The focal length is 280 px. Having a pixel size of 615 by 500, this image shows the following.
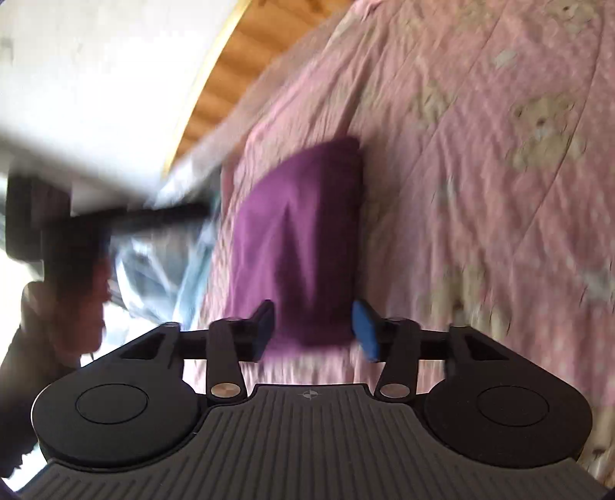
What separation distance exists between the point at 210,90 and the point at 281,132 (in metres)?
0.22

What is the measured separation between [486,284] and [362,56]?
1.373 ft

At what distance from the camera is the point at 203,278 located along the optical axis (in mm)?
796

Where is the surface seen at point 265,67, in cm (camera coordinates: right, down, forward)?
(-10.4, -39.1, 55.7)

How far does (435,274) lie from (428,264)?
0.034 feet

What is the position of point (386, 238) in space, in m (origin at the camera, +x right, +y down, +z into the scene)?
(0.062, -0.002, 0.233)

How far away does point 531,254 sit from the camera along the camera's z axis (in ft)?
0.41

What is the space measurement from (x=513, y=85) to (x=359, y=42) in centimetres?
37.0

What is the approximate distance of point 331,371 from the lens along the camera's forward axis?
224mm

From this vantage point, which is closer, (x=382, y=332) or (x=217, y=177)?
(x=382, y=332)

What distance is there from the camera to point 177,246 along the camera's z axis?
87.6cm

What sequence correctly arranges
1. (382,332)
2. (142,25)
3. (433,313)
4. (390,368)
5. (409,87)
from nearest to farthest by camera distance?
(390,368)
(382,332)
(433,313)
(409,87)
(142,25)

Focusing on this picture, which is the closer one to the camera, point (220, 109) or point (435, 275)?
point (435, 275)

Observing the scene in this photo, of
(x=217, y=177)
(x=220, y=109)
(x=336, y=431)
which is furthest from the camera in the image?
(x=217, y=177)

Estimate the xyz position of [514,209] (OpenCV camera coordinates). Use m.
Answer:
(0.124, -0.019, 0.142)

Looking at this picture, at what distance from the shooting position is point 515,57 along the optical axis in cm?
15.5

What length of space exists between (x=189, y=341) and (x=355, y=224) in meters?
0.19

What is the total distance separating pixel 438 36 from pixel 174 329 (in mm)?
375

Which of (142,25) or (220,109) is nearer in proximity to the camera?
(142,25)

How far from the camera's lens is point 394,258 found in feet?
0.71

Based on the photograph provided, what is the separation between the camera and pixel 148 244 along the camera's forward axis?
2.810 feet

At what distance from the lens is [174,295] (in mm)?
951

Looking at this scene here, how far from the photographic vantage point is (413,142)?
0.798 ft
